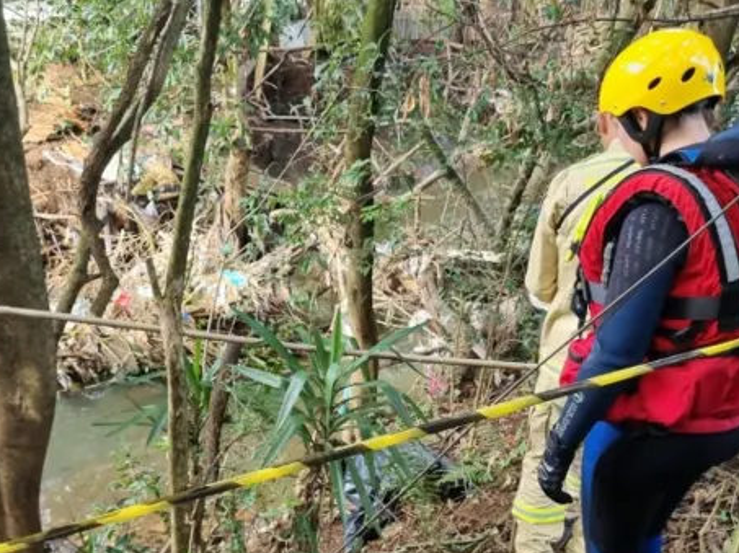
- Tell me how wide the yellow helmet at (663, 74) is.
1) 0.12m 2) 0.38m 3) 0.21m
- 3)
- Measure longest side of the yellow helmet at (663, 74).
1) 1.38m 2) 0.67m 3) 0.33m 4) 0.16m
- 3)
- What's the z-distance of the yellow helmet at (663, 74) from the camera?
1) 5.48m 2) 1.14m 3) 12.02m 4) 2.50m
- 4)
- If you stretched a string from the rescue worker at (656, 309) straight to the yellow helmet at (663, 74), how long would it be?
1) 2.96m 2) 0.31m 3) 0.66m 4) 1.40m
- 3)
